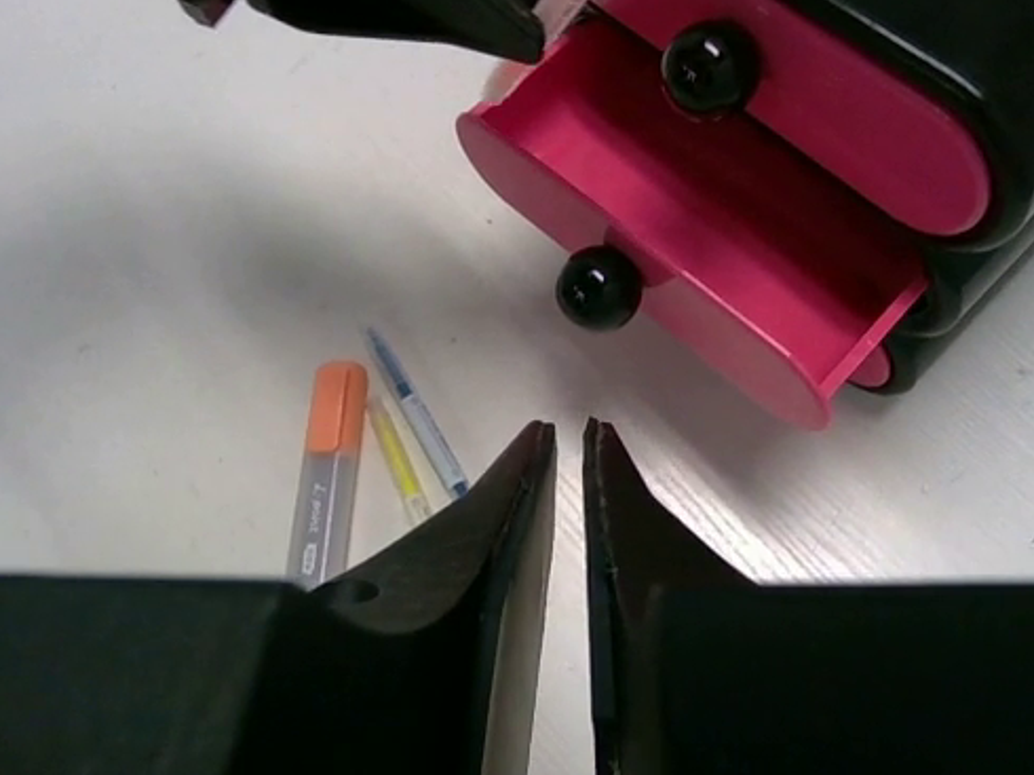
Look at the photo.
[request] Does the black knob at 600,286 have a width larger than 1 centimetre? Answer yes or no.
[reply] yes
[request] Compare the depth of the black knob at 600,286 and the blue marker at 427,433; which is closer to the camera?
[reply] the black knob
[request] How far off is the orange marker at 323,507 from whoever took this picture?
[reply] approximately 35.0 centimetres
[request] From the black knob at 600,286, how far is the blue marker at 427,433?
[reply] approximately 12.9 centimetres
